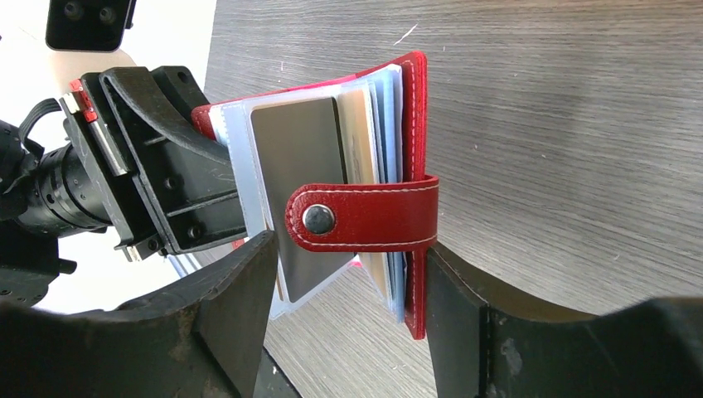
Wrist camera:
<question>Work out how far the sleeved card at (299, 158) is from the camera's viewpoint.</question>
<answer>13.5 cm</answer>
<question>From the camera's viewpoint, is the spot at pixel (310, 312) closer in than the spot at pixel (170, 342)? True or false?</question>
<answer>false</answer>
<question>Could you figure out which of the spot at pixel (108, 281) and the spot at pixel (426, 363) is farther away?</question>
<answer>the spot at pixel (108, 281)</answer>
<question>Work out whether the spot at pixel (642, 276) or the spot at pixel (533, 321) is the more distant one.</question>
<answer>the spot at pixel (642, 276)</answer>
